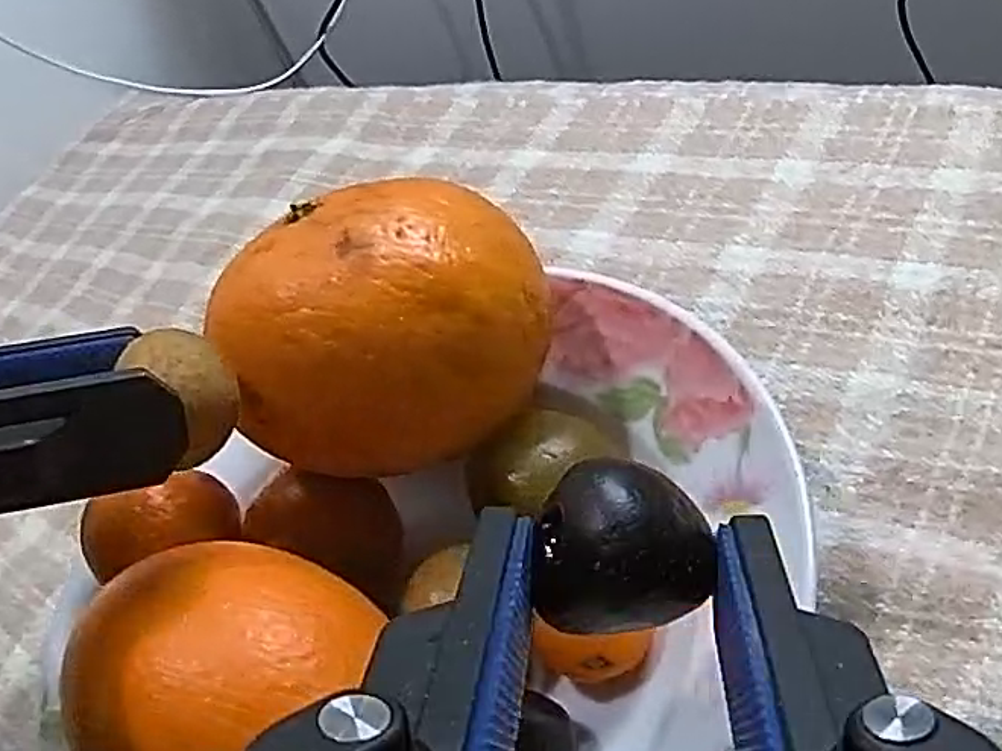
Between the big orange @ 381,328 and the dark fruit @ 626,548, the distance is 71 mm.
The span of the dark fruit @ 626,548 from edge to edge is 23 mm.
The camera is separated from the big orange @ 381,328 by 164 mm.
